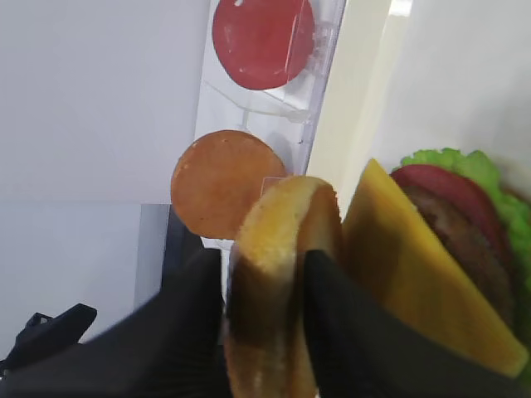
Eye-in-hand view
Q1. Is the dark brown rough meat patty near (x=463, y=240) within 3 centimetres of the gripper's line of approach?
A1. nope

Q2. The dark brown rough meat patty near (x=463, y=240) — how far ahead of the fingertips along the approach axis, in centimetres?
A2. 1.0 centimetres

